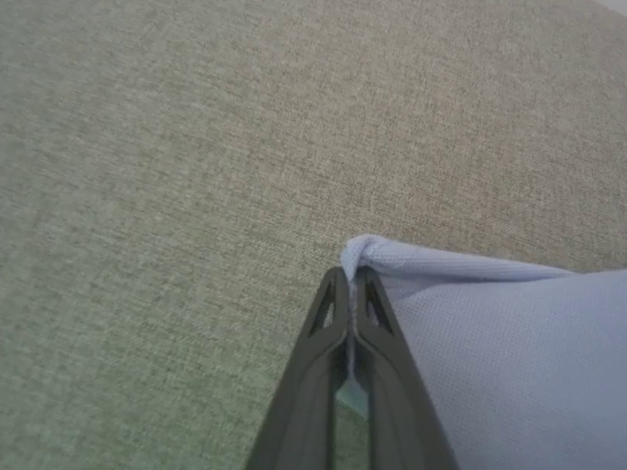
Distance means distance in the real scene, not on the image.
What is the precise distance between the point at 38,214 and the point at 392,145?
117 millimetres

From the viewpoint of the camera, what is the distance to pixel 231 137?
136 millimetres

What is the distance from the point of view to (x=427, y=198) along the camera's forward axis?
0.429 feet

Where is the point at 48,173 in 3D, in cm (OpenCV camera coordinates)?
(-8.3, -2.0, 12.7)

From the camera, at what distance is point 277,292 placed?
4.53 inches

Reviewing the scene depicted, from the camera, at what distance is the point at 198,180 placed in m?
0.128

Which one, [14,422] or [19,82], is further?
[19,82]

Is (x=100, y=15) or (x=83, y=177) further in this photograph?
(x=100, y=15)

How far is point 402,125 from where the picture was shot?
14.4 cm

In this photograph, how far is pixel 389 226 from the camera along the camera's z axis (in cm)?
12.5

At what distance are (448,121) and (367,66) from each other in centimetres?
4.3

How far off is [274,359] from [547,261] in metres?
0.099

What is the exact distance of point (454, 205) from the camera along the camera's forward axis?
0.428 ft

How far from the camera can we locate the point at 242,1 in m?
0.172

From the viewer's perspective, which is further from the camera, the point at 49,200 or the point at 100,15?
the point at 100,15

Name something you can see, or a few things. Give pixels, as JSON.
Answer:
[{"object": "blue cloth", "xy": [601, 354]}]

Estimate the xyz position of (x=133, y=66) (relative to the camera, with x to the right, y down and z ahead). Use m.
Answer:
(-0.068, -0.065, 0.148)

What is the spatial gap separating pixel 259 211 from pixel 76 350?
6.2 centimetres
